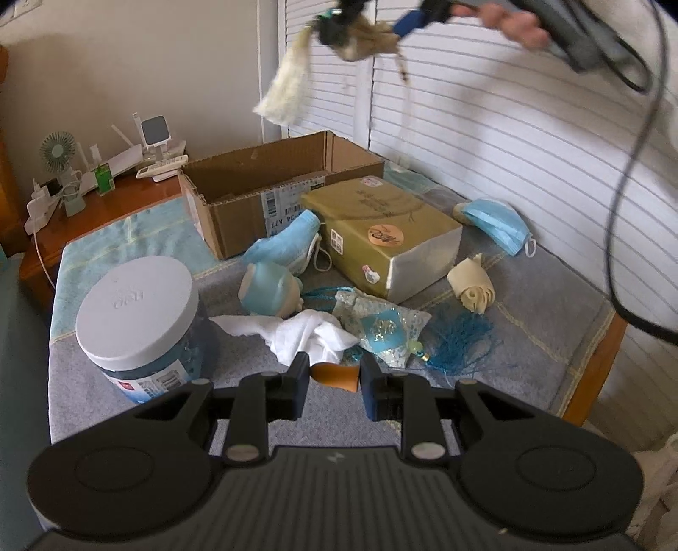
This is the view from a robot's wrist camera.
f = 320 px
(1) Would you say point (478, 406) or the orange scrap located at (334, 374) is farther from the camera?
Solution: orange scrap located at (334, 374)
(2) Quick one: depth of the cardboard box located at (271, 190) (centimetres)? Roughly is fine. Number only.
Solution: 30
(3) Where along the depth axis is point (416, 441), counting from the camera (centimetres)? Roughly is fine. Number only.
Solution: 6
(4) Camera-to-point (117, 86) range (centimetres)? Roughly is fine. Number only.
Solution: 60
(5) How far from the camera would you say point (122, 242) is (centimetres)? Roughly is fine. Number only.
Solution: 35
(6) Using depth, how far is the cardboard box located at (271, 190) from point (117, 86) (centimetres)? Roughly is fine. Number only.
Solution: 79
